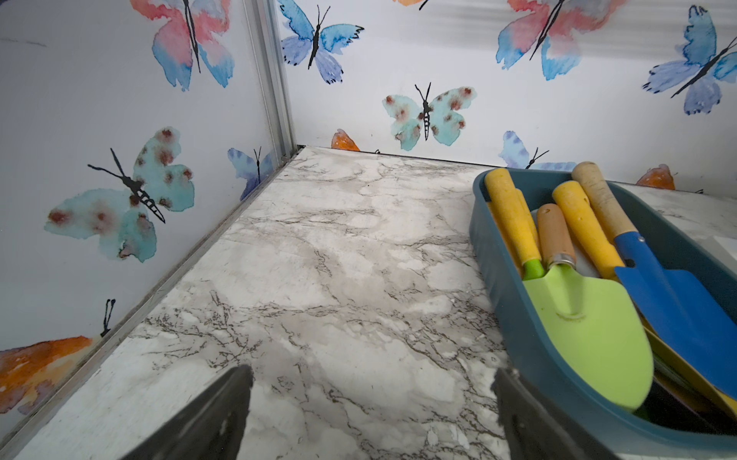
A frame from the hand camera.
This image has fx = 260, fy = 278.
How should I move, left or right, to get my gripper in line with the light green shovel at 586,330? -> Right
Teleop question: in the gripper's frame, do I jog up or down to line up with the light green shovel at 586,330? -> Down
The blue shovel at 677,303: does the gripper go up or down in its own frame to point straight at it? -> Down
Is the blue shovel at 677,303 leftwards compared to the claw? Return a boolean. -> False
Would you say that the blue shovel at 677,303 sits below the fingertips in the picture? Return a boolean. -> False
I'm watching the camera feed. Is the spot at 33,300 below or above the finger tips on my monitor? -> Above
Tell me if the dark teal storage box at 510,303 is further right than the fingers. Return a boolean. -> True
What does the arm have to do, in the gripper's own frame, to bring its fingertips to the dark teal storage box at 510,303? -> 10.1 cm to the right; 3.9 cm down; 8.4 cm forward
